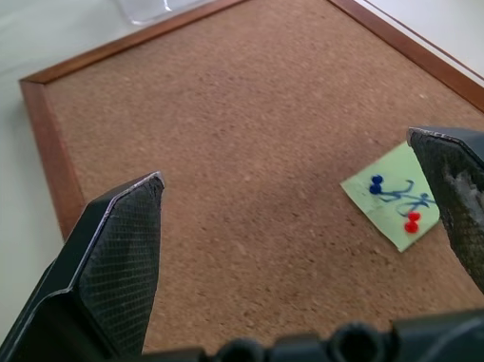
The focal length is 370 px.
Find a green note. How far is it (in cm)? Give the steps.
Position in the image: (406, 193)
Edge pixels: (373, 163), (421, 236)
Span in pixels = √((421 − 373)² + (236 − 163)²) = 87 px
Actual span ≈ 5.4 cm
Depth = focal length × actual span / span in pixels = 370 × 5.4 / 87 = 23.0 cm
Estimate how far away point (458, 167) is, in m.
0.08
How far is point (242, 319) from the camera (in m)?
0.19
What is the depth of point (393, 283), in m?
0.20
